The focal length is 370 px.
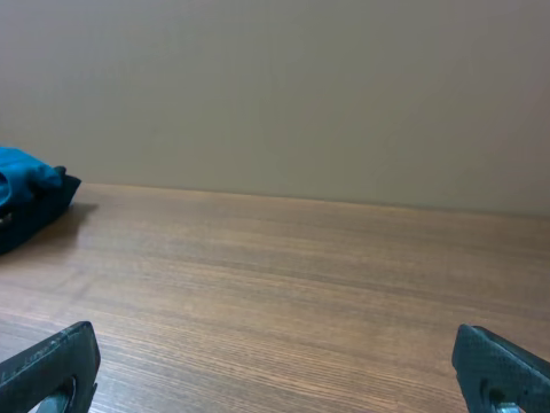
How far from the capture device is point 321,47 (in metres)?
0.54

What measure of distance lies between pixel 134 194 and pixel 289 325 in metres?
0.48

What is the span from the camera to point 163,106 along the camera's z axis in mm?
675

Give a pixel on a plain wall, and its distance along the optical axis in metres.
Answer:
(288,93), 0.589 metres

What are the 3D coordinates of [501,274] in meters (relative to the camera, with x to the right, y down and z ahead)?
(0.264, 0.079, 0.424)

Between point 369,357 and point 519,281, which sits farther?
point 519,281

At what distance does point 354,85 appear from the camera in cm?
55.1

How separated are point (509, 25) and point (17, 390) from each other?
58.2cm

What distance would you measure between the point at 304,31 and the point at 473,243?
1.255 ft

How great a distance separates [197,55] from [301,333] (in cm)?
47.3

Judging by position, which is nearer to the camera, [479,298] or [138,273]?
[479,298]

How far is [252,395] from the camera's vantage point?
0.991 ft

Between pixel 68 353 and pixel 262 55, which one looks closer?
pixel 68 353

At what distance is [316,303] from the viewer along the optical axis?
401mm

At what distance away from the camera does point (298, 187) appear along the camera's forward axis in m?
0.66

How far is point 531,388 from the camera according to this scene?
6.7 cm

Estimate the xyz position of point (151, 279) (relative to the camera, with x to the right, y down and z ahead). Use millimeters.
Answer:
(-152, 90, 463)

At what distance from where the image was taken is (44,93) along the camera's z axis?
752 millimetres
